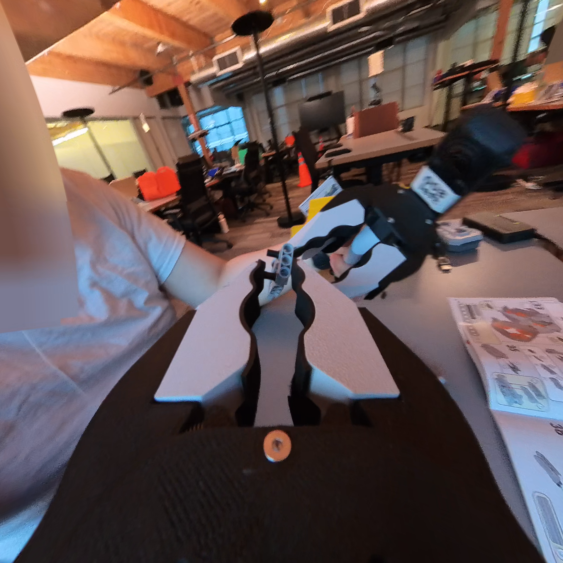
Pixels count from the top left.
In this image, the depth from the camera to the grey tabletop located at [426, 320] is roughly 13.7 inches.
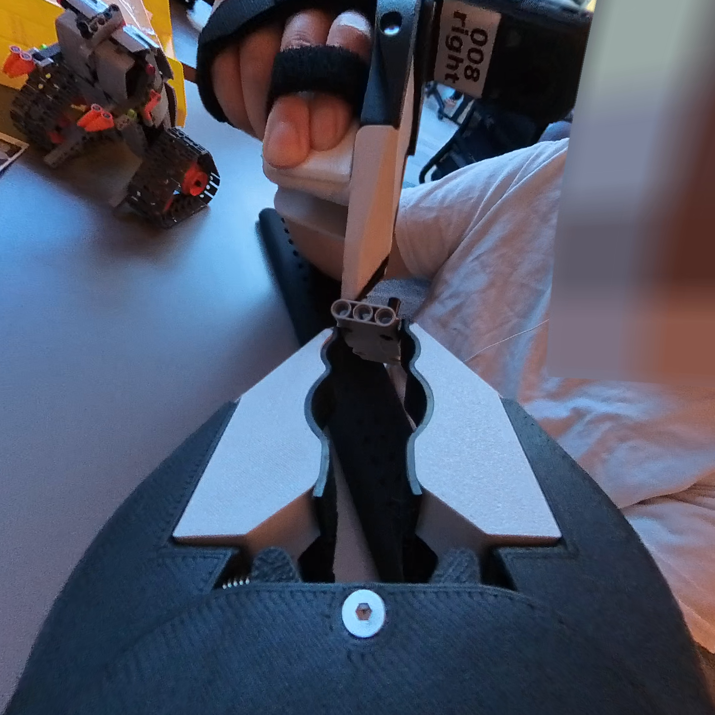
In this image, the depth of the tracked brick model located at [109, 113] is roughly 12.2 inches.
